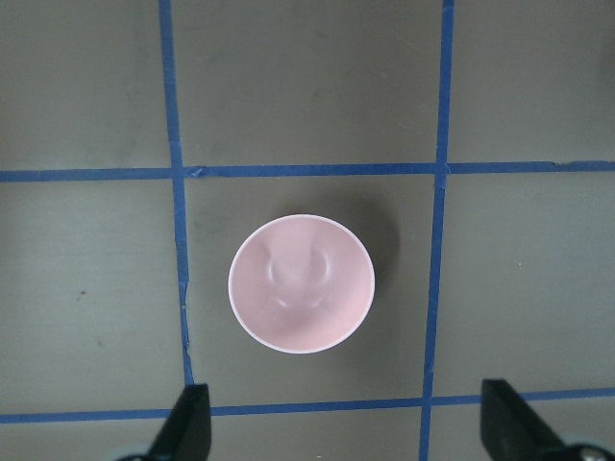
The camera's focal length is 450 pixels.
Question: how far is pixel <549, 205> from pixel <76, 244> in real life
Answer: 433 mm

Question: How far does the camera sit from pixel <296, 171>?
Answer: 395 mm

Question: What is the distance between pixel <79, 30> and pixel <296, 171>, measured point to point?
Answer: 209 mm

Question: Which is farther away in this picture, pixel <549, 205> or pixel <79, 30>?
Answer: pixel <549, 205>

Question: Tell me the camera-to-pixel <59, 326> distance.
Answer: 414 mm

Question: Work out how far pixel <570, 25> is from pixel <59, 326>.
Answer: 528 mm

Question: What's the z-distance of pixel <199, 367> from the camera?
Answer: 432 mm

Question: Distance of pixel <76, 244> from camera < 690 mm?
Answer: yes

